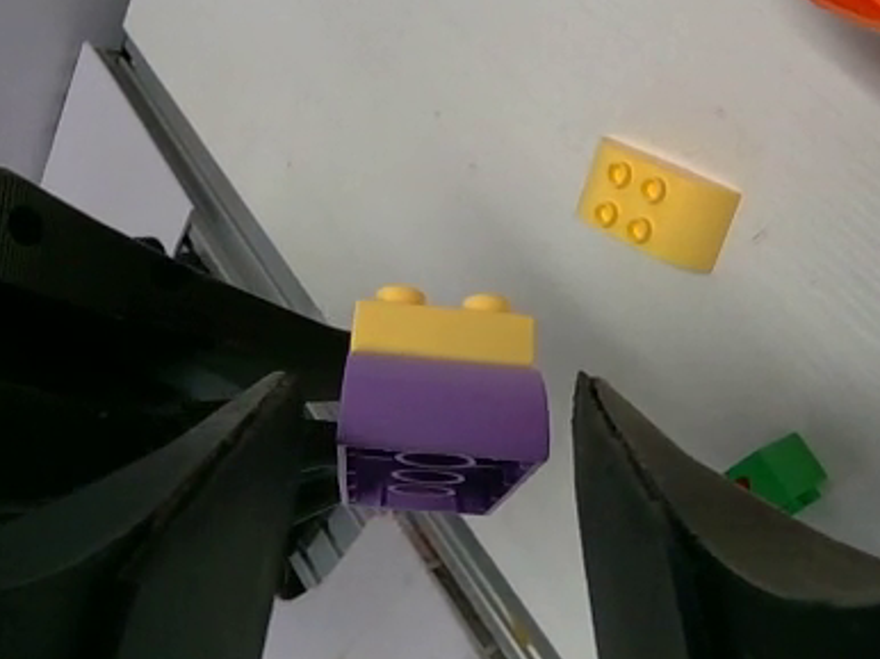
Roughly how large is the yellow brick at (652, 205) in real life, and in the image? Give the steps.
Physical size ≈ 5.7 cm
Edge pixels: (589, 179), (726, 236)
Size in pixels = sqrt((726 - 589)^2 + (236 - 179)^2) = 148 px
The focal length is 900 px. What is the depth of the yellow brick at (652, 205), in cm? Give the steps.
Distance from the camera = focal length * physical size / size in pixels = 900 * 5.7 / 148 = 34.7 cm
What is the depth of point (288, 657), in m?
0.545
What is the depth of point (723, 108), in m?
0.329
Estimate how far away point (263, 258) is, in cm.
53.6
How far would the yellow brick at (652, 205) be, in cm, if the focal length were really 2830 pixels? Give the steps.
Distance from the camera = focal length * physical size / size in pixels = 2830 * 5.7 / 148 = 109.0 cm
